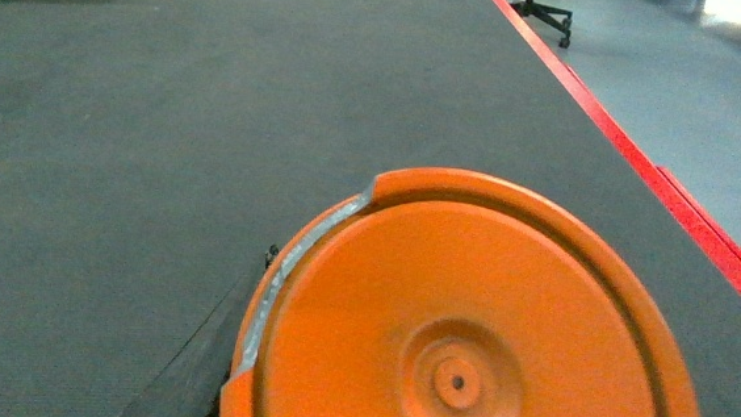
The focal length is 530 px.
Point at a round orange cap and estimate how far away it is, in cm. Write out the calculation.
Position in the image: (465, 334)
Edges: (246, 309), (658, 309)
Span in pixels = 658 − 246 = 412 px
True span ≈ 5.4 cm
Distance = focal length × true span / span in pixels = 530 × 5.4 / 412 = 6.9 cm
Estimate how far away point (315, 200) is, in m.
0.508
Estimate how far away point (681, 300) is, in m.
0.415
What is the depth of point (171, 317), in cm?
38.7
